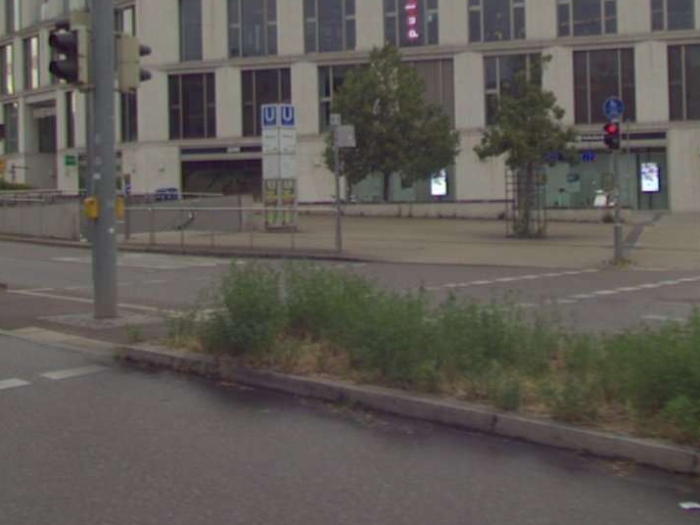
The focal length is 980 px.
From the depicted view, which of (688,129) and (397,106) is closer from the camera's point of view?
(397,106)

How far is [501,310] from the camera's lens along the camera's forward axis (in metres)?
11.6

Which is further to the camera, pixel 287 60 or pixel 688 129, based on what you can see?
pixel 287 60

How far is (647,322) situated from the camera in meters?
10.4

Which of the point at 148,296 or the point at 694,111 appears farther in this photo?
the point at 694,111

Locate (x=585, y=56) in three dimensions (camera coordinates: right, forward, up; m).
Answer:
(10.91, 44.30, 9.24)

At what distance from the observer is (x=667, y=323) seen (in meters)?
10.4

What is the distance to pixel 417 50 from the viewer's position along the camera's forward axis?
46450 millimetres

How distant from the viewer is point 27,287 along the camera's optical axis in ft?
48.2

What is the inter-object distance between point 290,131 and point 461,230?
599 centimetres

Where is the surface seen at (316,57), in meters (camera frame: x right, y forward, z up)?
(-1.69, 48.03, 9.94)

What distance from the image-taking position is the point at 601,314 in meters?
11.1

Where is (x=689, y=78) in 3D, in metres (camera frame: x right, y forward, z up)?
(15.26, 43.13, 8.01)

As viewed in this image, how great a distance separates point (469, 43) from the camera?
4603cm

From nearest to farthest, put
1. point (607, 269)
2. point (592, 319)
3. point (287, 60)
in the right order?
point (592, 319), point (607, 269), point (287, 60)

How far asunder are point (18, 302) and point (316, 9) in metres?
38.5

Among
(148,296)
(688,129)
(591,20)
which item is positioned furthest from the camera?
(591,20)

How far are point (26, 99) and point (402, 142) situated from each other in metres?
35.8

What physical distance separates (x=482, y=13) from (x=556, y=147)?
2254 cm

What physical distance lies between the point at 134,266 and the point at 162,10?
34.3m

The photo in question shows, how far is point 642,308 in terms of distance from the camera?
11848 millimetres

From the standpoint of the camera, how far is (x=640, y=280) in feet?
51.8

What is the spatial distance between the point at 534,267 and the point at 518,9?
95.3 feet
